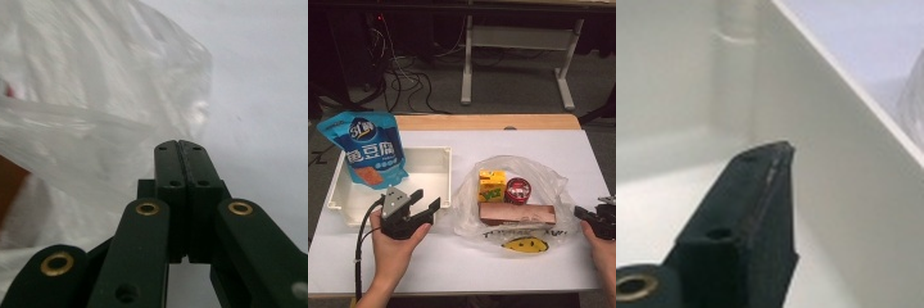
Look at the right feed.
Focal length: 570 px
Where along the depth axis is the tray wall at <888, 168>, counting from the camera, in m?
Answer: 0.183 metres
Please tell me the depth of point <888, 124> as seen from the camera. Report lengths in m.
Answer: 0.182 metres
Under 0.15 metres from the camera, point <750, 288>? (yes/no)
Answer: yes
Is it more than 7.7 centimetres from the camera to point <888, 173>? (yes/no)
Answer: yes
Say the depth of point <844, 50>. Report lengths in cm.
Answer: 37.7 centimetres
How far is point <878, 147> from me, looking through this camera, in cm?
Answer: 18.7 centimetres
